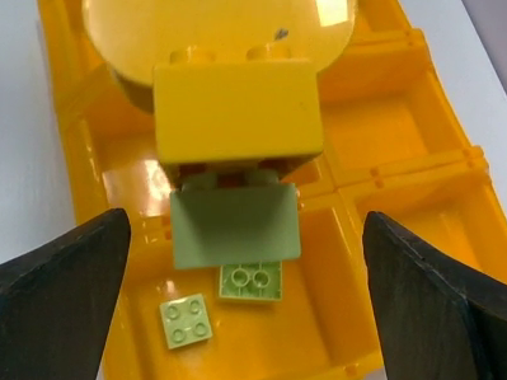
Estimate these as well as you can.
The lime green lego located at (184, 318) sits 0.226 m from the gripper's fingertips.
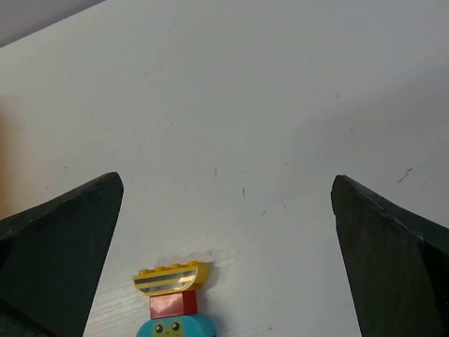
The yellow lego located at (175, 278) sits 0.206 m from the gripper's fingertips.
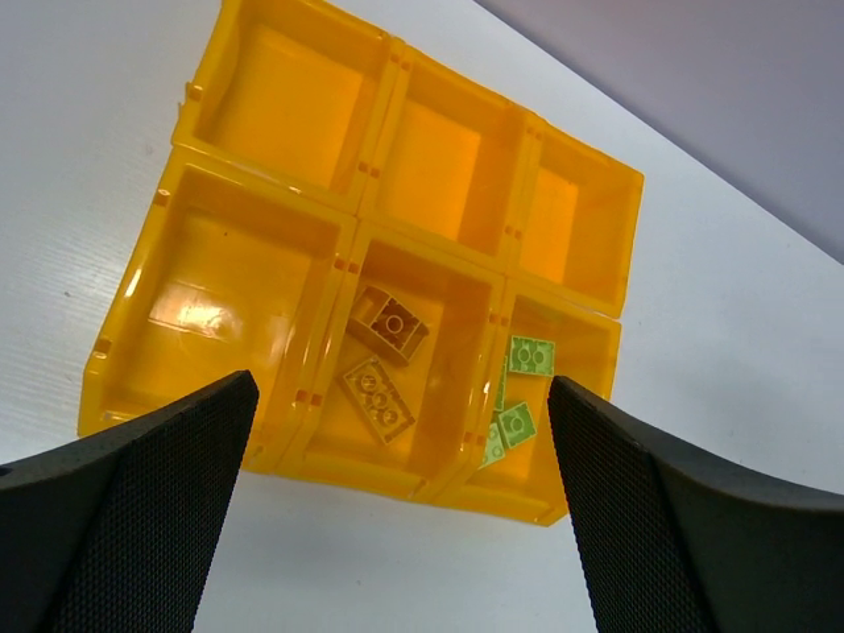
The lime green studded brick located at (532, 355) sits 0.329 m from the gripper's fingertips.
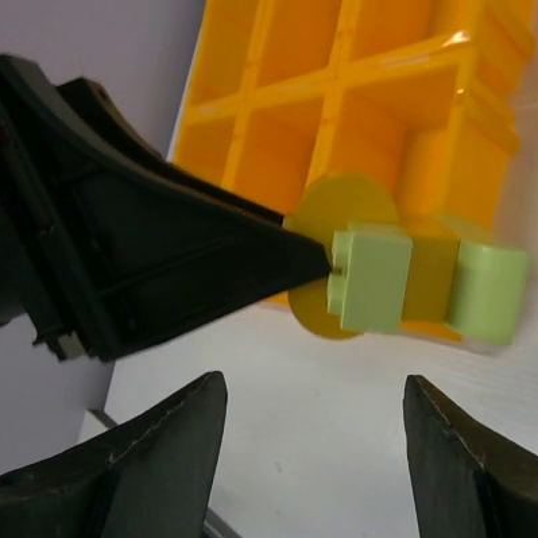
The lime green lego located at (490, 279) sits 0.068 m from the gripper's fingertips.
